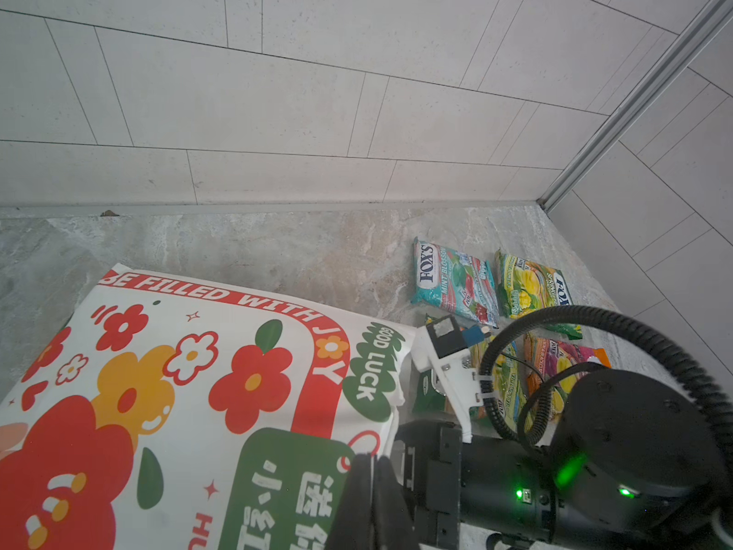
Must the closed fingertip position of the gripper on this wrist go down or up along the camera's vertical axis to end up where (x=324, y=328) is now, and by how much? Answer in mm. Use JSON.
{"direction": "up", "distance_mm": 20}

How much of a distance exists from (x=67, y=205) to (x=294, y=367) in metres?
0.45

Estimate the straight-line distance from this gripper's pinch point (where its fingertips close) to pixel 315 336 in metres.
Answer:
0.13

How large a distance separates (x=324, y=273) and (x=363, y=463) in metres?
0.39

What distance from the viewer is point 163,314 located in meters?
0.22

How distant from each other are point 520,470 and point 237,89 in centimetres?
46.7

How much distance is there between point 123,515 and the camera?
0.15 meters

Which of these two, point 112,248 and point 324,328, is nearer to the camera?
point 324,328

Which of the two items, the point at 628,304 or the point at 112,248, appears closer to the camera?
the point at 112,248

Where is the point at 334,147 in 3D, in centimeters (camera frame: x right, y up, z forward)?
(-5.1, 18.6, 49.6)

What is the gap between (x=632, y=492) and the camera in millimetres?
141

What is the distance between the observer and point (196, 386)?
0.19m

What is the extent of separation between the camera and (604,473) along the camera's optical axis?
0.15 meters

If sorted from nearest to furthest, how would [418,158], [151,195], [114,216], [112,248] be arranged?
[112,248]
[114,216]
[151,195]
[418,158]

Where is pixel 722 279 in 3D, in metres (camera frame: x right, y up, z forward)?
(0.621, -0.008, 0.534)

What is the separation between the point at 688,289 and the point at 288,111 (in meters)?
0.76

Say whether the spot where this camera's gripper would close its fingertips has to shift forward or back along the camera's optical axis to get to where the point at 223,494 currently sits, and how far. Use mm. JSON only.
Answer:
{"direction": "forward", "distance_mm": 68}

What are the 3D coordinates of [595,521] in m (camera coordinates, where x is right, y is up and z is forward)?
(0.131, -0.131, 0.166)

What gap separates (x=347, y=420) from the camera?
7.10 inches

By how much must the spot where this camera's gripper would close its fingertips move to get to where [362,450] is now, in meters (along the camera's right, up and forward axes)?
(-0.002, -0.040, 0.084)

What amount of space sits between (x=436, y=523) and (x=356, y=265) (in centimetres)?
34.9

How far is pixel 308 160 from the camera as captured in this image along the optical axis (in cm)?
49.8

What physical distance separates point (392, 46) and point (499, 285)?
390 millimetres

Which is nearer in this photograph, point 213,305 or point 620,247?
point 213,305

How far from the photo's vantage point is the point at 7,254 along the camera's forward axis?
1.156 ft

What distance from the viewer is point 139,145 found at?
0.40 metres

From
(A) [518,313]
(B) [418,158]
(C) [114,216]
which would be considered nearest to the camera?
(C) [114,216]
